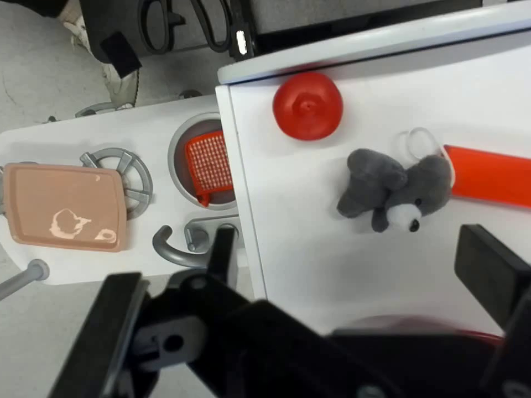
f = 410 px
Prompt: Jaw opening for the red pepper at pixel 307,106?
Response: I'd say 3.9 cm.

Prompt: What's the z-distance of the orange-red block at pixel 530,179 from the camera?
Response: 24.0 cm, roughly.

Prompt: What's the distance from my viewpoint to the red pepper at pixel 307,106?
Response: Close to 22.1 cm.

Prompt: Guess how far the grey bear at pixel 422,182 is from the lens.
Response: That's 22.8 cm.

